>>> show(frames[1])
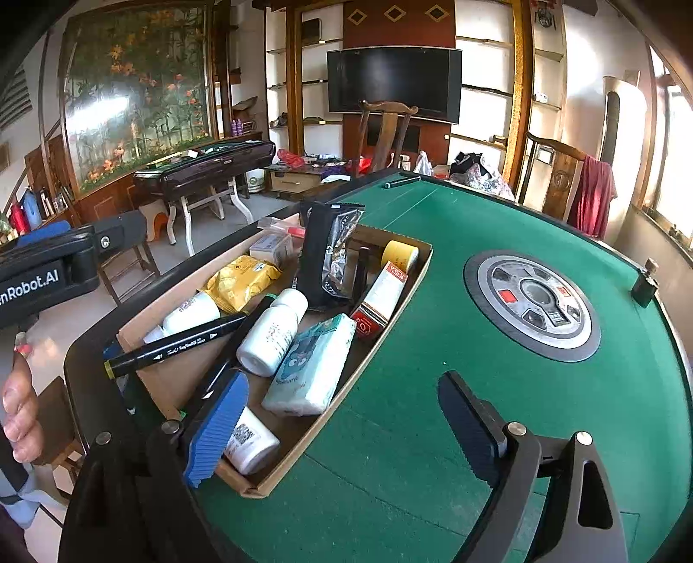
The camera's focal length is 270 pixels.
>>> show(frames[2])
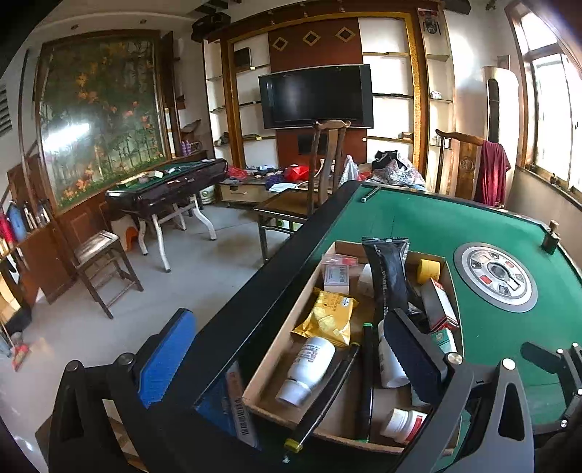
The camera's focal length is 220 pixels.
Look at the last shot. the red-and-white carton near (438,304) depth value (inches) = 9
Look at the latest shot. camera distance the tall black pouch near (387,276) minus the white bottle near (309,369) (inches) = 3
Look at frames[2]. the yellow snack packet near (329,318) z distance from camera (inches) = 10
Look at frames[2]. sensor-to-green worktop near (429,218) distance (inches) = 21
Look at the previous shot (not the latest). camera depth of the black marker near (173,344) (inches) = 7
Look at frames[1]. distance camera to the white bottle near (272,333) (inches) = 8
